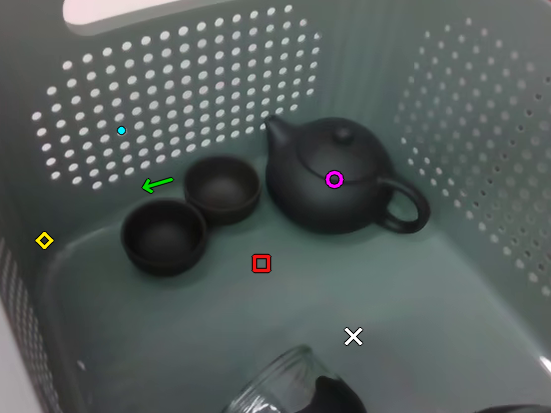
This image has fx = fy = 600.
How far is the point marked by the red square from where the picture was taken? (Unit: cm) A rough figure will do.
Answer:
36 cm
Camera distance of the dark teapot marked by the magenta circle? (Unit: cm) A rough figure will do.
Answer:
36 cm
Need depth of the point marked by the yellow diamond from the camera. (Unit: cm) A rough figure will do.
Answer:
34 cm
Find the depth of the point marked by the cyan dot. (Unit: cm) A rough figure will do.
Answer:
34 cm
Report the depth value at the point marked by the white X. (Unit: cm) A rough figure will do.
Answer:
34 cm
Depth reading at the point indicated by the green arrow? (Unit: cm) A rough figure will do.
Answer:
37 cm
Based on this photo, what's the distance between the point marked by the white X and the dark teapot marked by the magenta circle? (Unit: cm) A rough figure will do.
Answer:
9 cm
